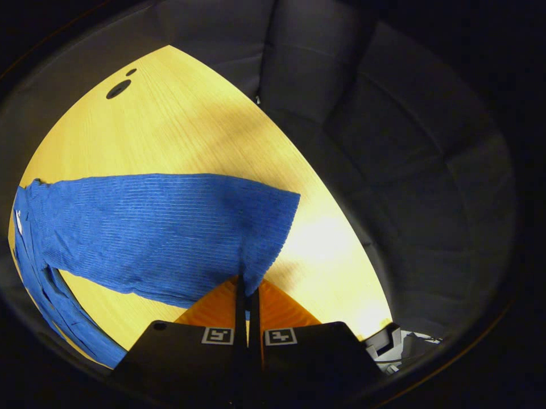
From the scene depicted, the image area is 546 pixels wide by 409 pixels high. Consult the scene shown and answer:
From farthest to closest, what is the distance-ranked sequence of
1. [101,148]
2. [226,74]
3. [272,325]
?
[226,74], [101,148], [272,325]

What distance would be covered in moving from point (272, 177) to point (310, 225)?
58 millimetres

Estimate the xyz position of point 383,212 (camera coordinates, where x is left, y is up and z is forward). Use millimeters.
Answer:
(-447, -31, 637)

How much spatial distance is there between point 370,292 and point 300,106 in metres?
0.713

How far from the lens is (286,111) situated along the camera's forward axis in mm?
676

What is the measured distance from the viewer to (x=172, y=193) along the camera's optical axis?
0.146 meters

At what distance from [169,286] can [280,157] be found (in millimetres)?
168

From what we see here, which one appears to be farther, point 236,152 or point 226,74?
point 226,74

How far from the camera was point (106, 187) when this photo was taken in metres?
0.135

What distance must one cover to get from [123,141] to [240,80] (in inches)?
22.22

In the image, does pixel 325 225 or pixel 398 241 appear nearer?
pixel 325 225

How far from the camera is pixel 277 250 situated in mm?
136

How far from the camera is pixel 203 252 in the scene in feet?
0.461

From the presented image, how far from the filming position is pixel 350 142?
0.608m

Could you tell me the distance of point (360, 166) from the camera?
63.3 cm

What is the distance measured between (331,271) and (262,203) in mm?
96

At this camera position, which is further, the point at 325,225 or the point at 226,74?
the point at 226,74

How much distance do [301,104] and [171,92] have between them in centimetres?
57.3

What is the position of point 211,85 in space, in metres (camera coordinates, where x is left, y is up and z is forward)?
(0.067, 0.170, 0.171)

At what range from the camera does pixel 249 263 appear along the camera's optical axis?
13.8 centimetres

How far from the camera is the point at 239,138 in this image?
0.528ft

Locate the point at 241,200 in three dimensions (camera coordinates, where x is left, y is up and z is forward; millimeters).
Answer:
(26, 4, 150)

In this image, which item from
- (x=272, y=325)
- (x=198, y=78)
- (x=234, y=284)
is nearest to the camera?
(x=272, y=325)
